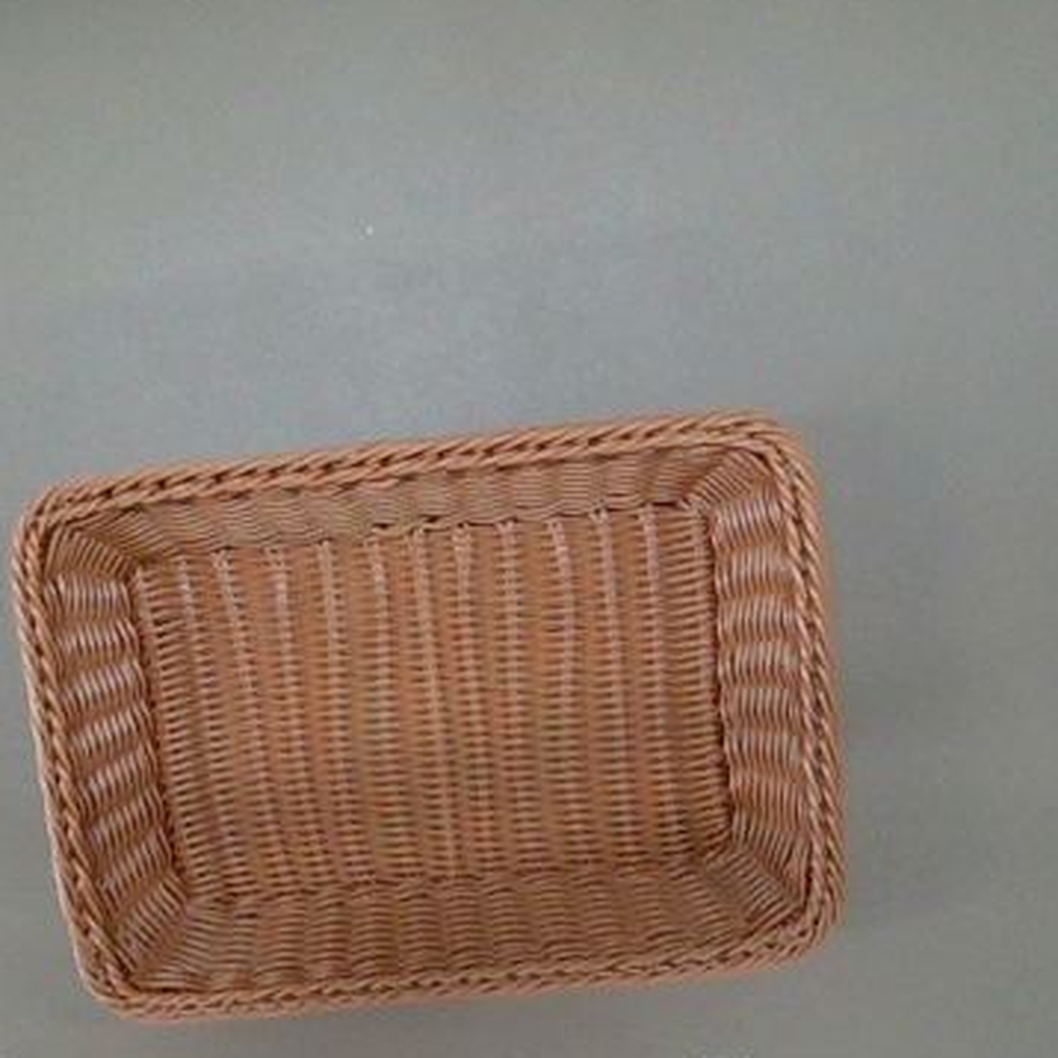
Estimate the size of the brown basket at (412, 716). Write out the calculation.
Physical size: about 33.9 cm
Edges: (40, 755), (828, 682)
Size in pixels = sqrt((828 - 40)^2 + (755 - 682)^2) = 791 px
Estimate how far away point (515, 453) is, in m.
0.48
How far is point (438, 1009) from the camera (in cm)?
57.2
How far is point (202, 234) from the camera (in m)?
0.53
